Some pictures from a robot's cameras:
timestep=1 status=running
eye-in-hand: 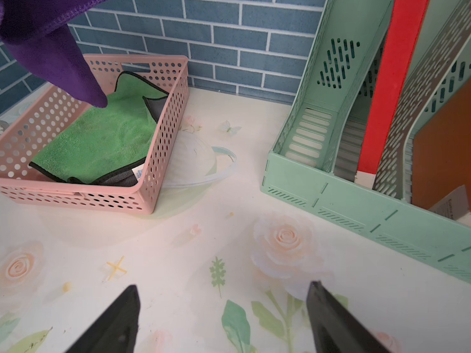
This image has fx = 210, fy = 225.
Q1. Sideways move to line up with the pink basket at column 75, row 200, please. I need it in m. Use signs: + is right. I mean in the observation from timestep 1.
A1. -0.215

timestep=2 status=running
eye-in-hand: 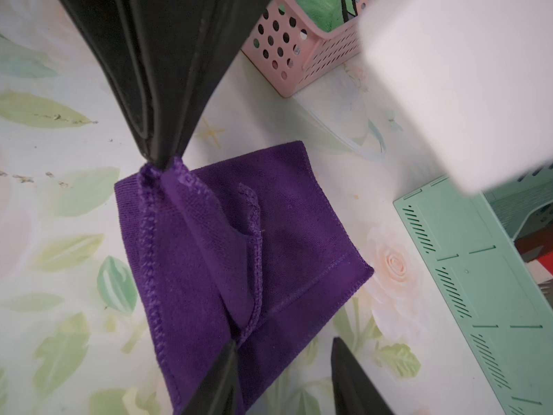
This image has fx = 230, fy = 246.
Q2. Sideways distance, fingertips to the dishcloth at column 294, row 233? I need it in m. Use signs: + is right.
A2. 0.016

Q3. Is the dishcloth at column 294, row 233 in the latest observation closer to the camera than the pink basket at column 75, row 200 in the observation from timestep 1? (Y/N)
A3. Y

